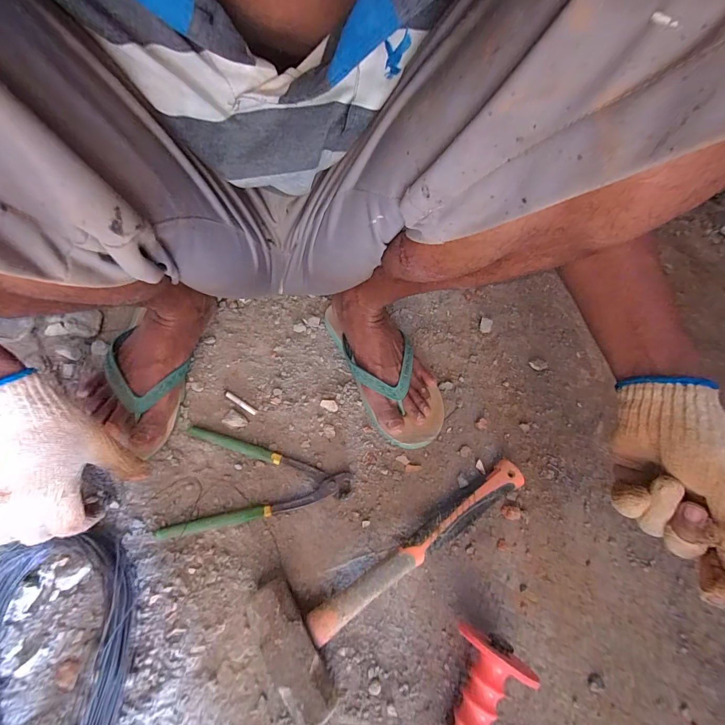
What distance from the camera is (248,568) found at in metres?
0.381

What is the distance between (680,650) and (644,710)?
0.074m

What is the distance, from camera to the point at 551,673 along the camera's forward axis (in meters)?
0.360

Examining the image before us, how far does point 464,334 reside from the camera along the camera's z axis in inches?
23.11

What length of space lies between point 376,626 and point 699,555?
0.958ft

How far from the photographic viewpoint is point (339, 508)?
0.425 metres

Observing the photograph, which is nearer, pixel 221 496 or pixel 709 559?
pixel 709 559

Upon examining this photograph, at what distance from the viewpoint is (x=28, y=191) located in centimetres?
13.5

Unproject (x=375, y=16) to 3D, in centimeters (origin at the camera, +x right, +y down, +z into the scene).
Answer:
(0.5, -14.8, 14.9)

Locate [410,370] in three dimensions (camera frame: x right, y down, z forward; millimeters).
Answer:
(67, 11, 487)

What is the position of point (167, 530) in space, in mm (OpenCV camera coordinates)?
(-214, 184, 384)

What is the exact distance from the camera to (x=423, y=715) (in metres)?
0.333

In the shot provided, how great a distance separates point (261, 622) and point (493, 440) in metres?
0.352

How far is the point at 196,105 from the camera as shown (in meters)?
0.194

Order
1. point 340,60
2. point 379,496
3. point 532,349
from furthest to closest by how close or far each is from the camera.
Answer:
point 532,349 → point 379,496 → point 340,60

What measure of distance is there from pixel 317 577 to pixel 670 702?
0.386 meters

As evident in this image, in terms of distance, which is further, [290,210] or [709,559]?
[290,210]

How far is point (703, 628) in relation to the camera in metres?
0.389

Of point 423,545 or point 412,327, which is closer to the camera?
point 423,545

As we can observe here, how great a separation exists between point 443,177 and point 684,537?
12.18 inches

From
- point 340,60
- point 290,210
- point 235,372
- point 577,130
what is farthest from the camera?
point 235,372

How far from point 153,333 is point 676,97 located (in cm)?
49.8

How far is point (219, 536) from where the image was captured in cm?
39.6
